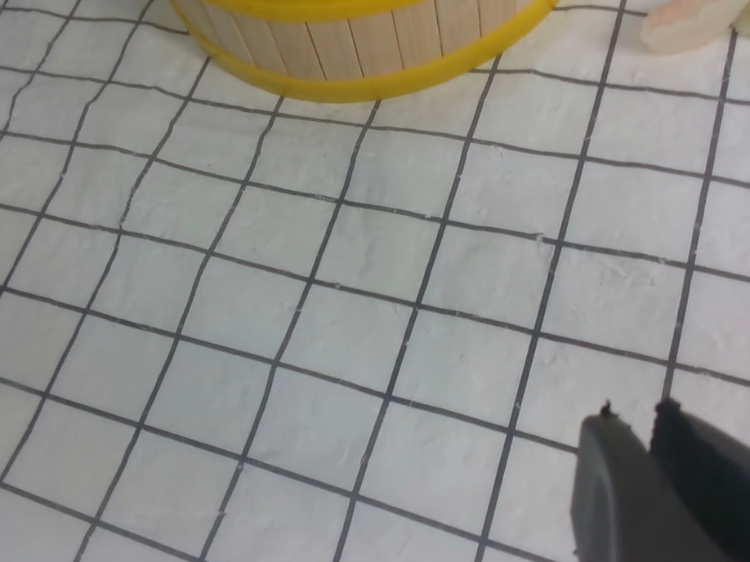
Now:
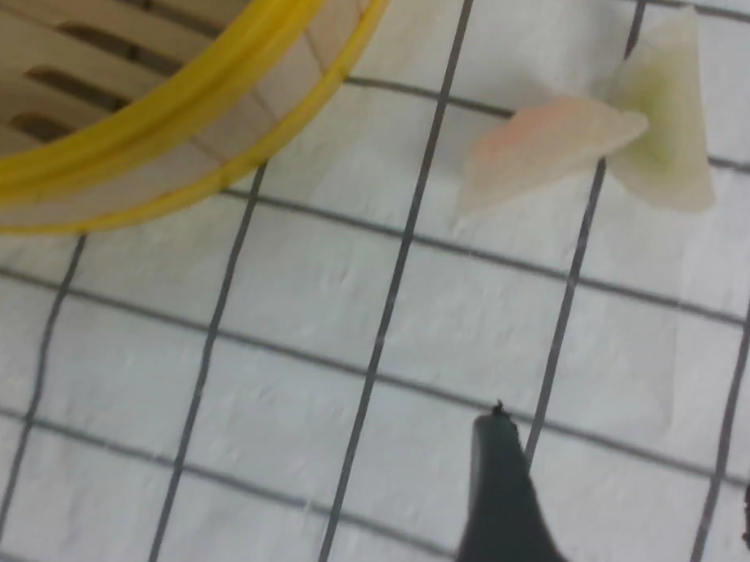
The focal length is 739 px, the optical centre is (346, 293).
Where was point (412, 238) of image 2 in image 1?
[605, 85]
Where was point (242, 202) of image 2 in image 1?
[485, 74]
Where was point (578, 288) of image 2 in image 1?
[727, 104]
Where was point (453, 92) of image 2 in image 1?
[627, 9]
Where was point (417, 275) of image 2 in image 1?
[611, 105]
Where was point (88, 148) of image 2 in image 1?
out of view
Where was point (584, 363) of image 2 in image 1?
[736, 142]
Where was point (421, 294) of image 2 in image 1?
[615, 112]
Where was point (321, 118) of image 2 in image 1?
[539, 28]
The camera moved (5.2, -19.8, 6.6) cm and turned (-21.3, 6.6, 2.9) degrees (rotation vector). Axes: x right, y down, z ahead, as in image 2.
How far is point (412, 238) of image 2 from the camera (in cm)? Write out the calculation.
In image 1: (605, 85)
Lens distortion: small
Without the rotation = (605, 85) rotated by (21.3, -6.6, -2.9) degrees = (534, -263)
Parallax in y = -263 − 238 = -501 px
Pixels from centre = -263 − 293 = -556 px
Depth = (focal length × move down − pixels from centre × move ahead) ÷ parallax = (739 × (-19.8) − (-556) × 6.6) ÷ (-501) = (-14632.2 − (-3669.6)) ÷ (-501) = -10962.6 ÷ (-501) = 21.9 cm
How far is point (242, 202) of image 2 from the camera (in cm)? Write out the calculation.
In image 1: (485, 74)
Lens distortion: small
Without the rotation = (485, 74) rotated by (21.3, -6.6, -2.9) degrees = (396, -280)
Parallax in y = -280 − 202 = -482 px
Pixels from centre = -280 − 293 = -573 px
Depth = (focal length × move down − pixels from centre × move ahead) ÷ parallax = (739 × (-19.8) − (-573) × 6.6) ÷ (-482) = (-14632.2 − (-3781.8)) ÷ (-482) = -10850.4 ÷ (-482) = 22.5 cm
